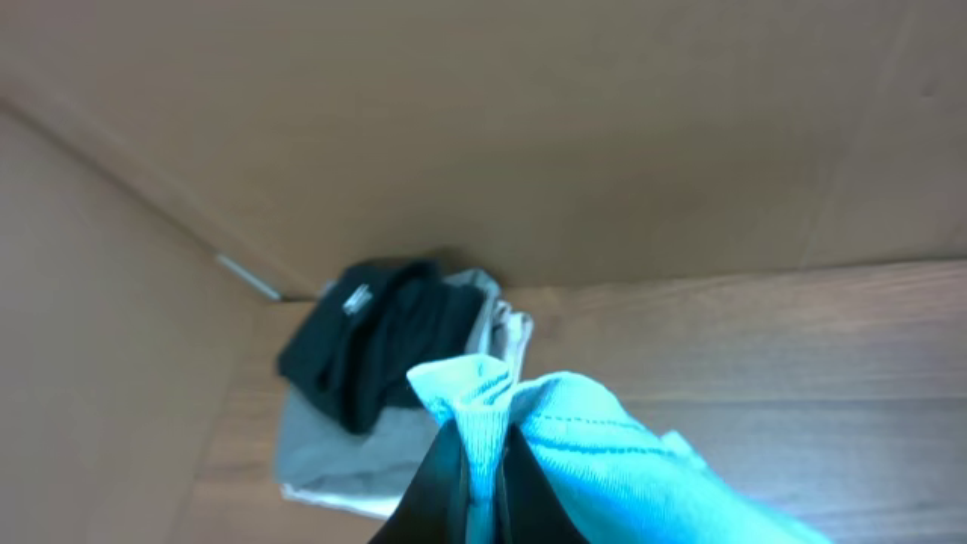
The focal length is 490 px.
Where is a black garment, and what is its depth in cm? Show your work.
Pixel: (390, 319)
Endpoints: (321, 411), (439, 269)
Apparent span = sqrt((439 - 321)^2 + (411 - 269)^2) = 185 px
Real span: about 18.7 cm
Distance from the camera = focal length * real span / apparent span = 490 * 18.7 / 185 = 49.5 cm
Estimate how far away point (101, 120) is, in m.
0.475
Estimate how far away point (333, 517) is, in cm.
58.5
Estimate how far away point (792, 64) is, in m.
0.361
